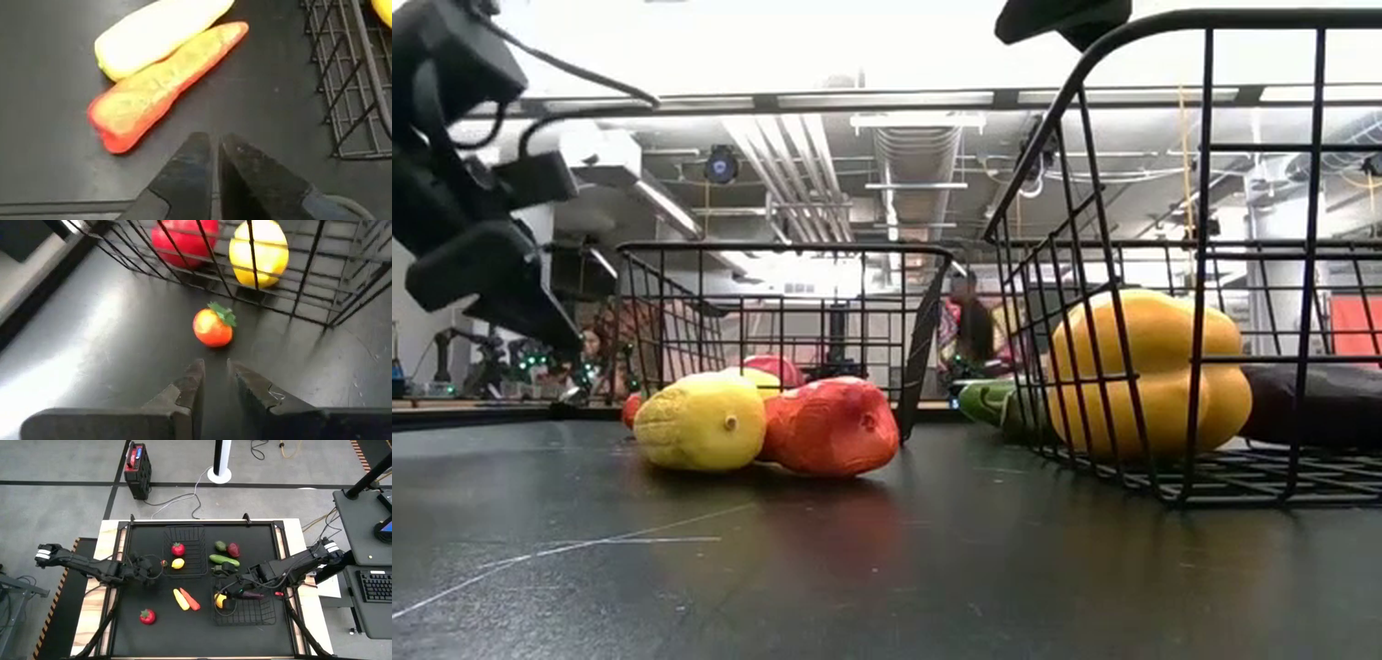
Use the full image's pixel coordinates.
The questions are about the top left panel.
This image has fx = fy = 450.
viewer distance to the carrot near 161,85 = 31 centimeters
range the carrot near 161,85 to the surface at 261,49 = 10 centimeters
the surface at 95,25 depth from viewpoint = 35 centimeters
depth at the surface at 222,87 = 34 centimeters
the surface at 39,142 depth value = 32 centimeters
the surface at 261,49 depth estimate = 36 centimeters
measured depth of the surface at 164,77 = 31 centimeters
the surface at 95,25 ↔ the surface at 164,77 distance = 9 centimeters
